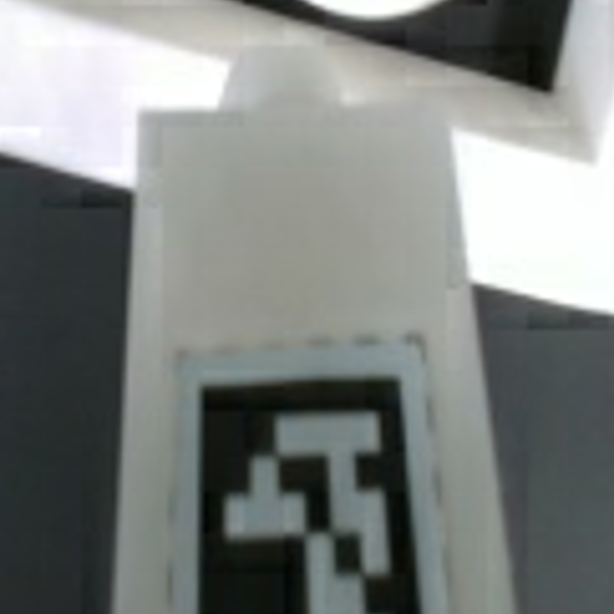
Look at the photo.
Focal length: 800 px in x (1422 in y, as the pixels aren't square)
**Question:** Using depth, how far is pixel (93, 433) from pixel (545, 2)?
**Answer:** About 13.9 cm.

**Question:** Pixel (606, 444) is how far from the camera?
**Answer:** About 24.7 cm.

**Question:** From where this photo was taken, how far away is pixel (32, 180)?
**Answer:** About 20.9 cm.

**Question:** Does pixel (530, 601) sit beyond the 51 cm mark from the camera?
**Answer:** No.

